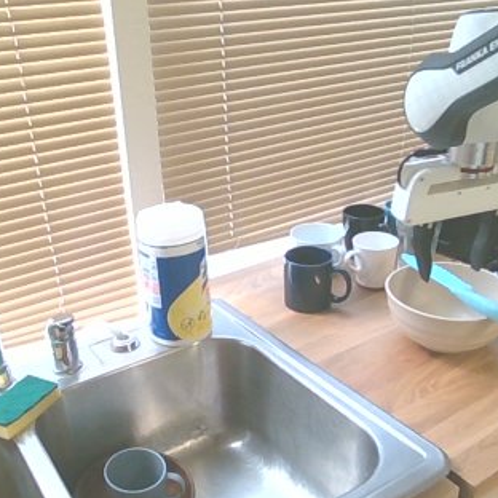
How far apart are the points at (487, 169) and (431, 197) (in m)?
0.07
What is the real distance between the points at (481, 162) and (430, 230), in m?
0.11
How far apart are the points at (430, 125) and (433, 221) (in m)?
0.20
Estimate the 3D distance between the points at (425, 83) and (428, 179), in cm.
16.8
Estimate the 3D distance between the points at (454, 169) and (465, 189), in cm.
3.6
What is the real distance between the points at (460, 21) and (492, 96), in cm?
20.2
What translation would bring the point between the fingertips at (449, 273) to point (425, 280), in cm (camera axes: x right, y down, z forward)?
-4.1, 0.8, -2.3
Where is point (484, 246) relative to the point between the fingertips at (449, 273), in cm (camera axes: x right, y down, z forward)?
4.1, -3.8, -1.7
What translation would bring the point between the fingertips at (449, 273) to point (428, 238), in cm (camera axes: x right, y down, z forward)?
-4.8, -4.8, -5.3
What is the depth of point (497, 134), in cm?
65.5
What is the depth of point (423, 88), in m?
0.64
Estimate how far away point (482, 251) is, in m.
0.87
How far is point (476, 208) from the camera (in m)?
0.82
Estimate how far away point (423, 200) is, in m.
0.79
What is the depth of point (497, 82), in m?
0.56
